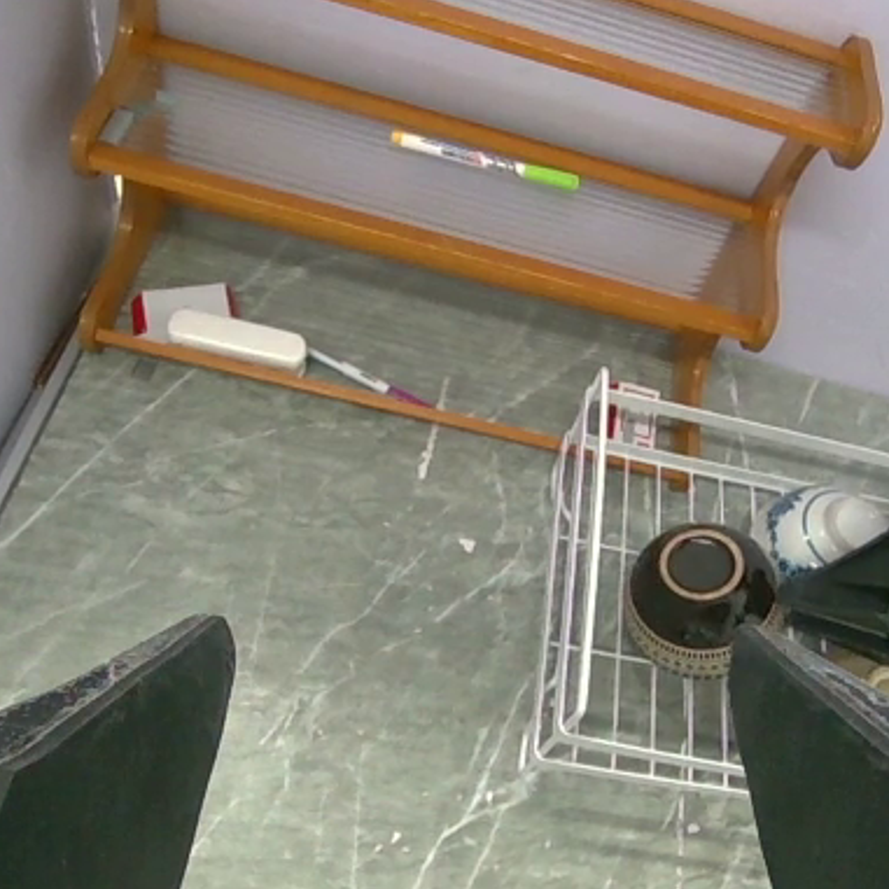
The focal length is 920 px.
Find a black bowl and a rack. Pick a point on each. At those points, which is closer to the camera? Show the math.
Black bowl: pixel (703, 579), depth: about 61.8 cm
Rack: pixel (199, 124), depth: about 71.5 cm
Comparison: 61.8 < 71.5
Closer to the camera: black bowl
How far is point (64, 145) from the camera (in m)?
0.66
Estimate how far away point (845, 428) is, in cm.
84.7
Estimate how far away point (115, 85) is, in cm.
62.5
